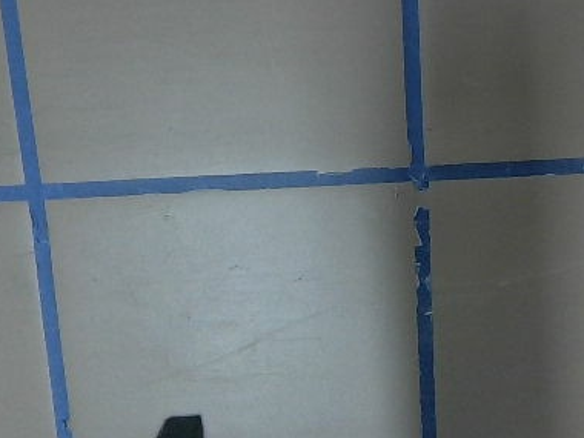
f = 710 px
What is the true 3D distance from point (x=366, y=317) to point (x=157, y=357)? Measure in centimeters. -> Roughly 14.0 centimetres
If I'm looking through this camera, how far away is point (x=301, y=285)? Measure in centimeters. -> Roughly 46.4 centimetres
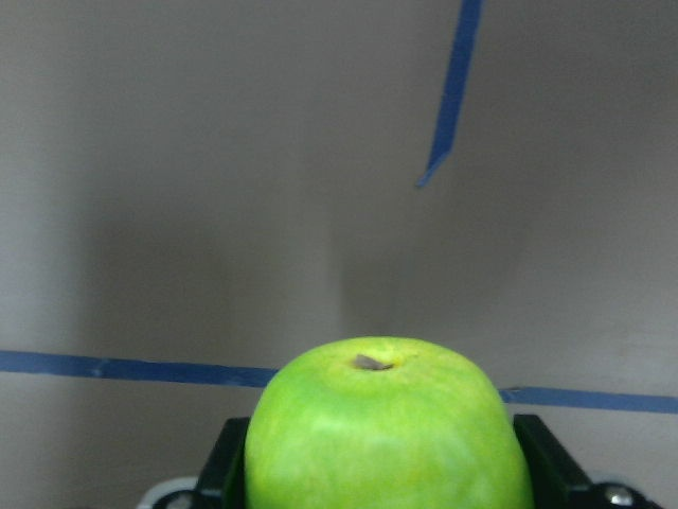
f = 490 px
What is the true 3D distance from point (x=1, y=370) to point (x=594, y=328)? Measure in centimeters. -> Roughly 28.9 centimetres
If I'm looking through this camera, how far away is point (x=30, y=89)? Measure in centimeters. -> Roughly 20.0 centimetres
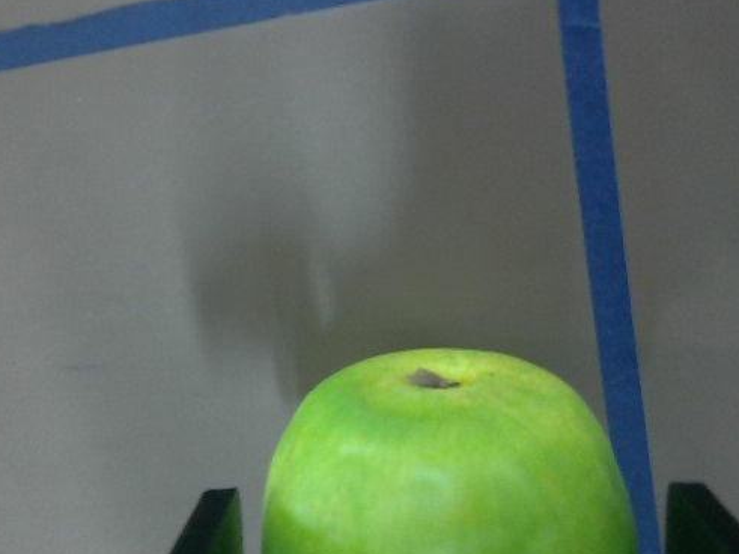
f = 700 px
What is the true 3D distance from point (x=446, y=414) to point (x=507, y=526)? Measure in centimeters. -> Roughly 2.6 centimetres
If I'm looking through this camera, how far away is point (x=110, y=416)? Measure in centimeters. -> Roughly 20.3 centimetres
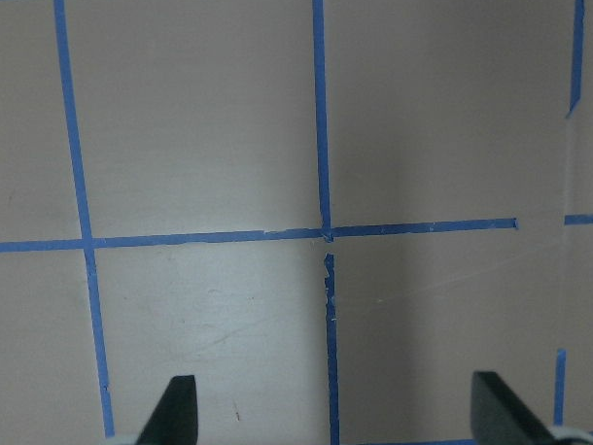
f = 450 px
What is the true 3D distance from point (x=3, y=422) to point (x=10, y=180)? Measure in centimeters. -> Roughly 26.4 centimetres
If I'm looking through this camera, how far away is point (x=10, y=180)? Measure in centimeters. -> Roughly 44.4 centimetres
